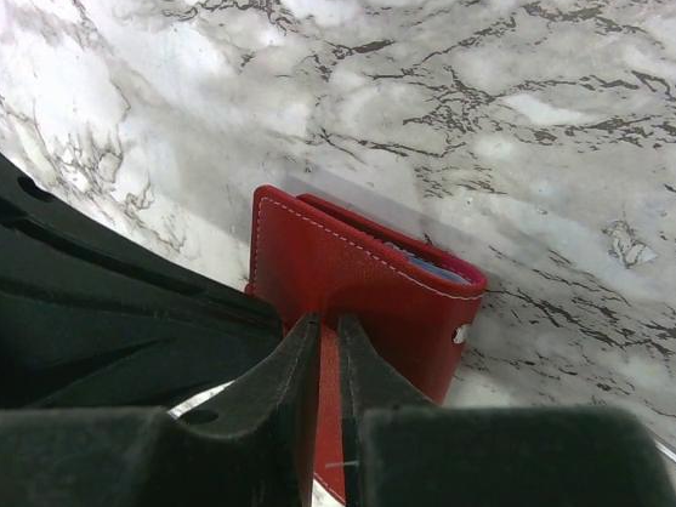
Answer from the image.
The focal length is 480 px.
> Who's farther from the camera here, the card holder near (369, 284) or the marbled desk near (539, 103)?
The card holder, by depth.
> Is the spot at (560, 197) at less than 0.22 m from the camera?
yes
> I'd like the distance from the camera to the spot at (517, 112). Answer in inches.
The camera is 4.5 in from the spot at (517, 112).
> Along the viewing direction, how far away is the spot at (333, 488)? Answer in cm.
Close to 16.9 cm.
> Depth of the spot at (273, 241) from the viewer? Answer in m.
I'd estimate 0.158 m.
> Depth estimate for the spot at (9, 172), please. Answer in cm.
11.8 cm.
